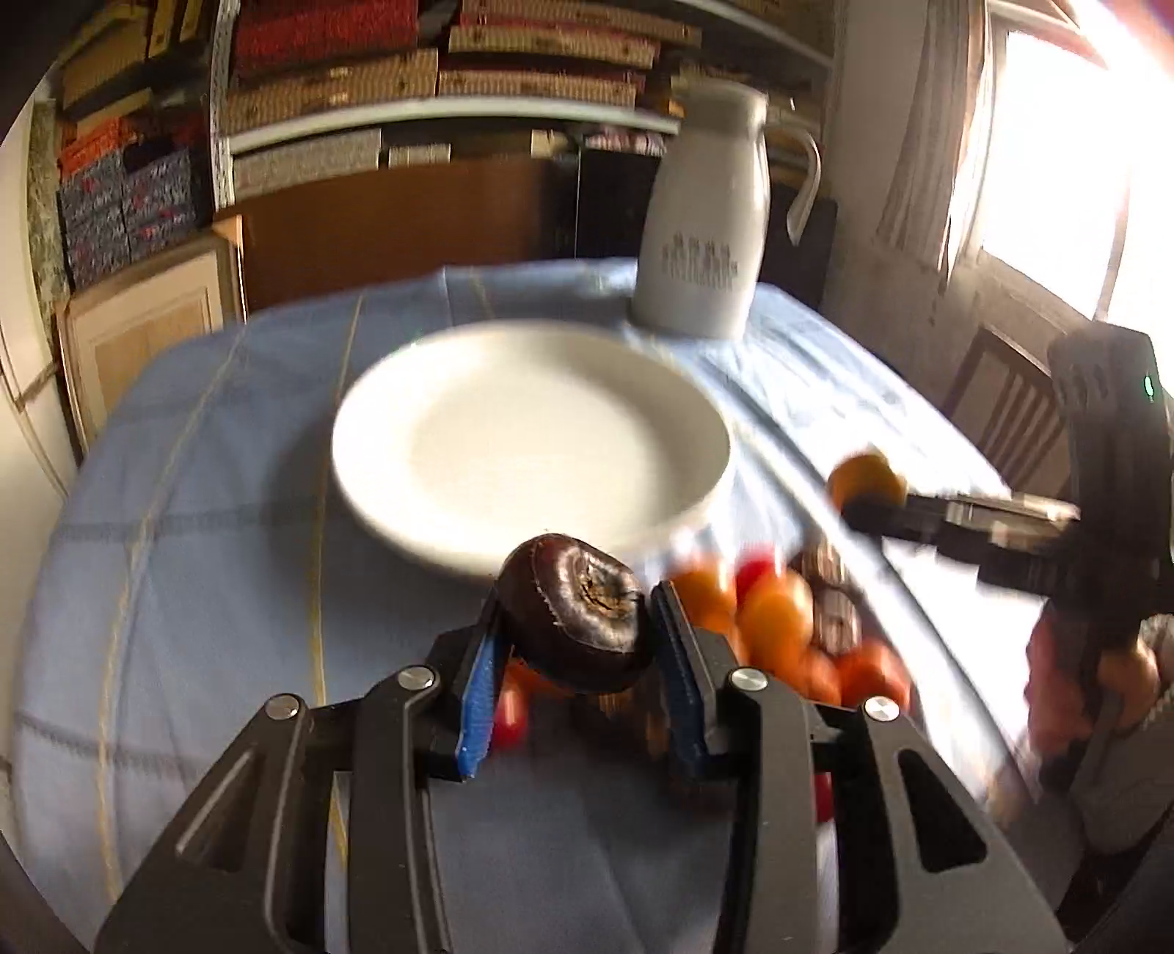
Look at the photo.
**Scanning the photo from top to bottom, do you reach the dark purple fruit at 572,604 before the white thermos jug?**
No

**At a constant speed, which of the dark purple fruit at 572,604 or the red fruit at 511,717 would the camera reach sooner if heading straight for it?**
The dark purple fruit

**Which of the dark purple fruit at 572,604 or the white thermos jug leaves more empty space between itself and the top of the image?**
The dark purple fruit

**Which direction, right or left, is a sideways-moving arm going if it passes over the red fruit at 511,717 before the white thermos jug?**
Right

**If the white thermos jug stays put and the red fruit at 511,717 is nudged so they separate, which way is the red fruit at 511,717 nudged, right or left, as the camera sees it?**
Left

